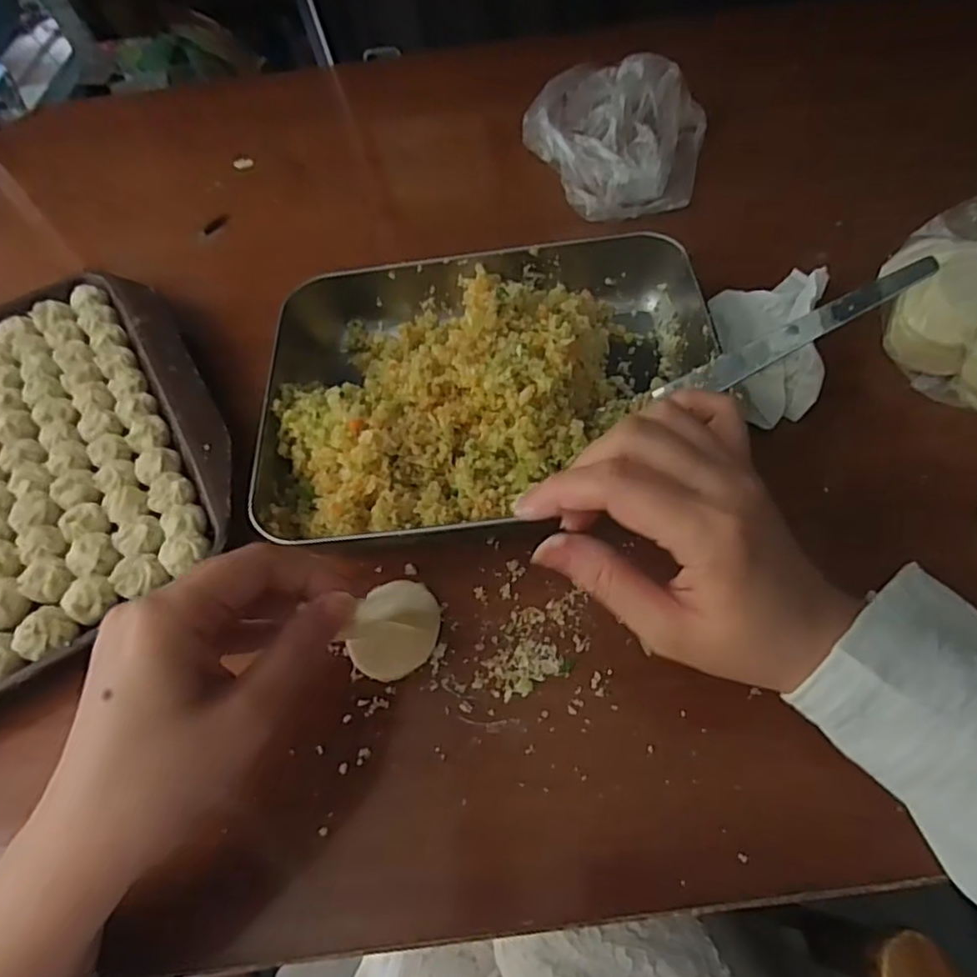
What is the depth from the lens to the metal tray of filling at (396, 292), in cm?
39.2
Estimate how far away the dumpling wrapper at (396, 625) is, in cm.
33.1
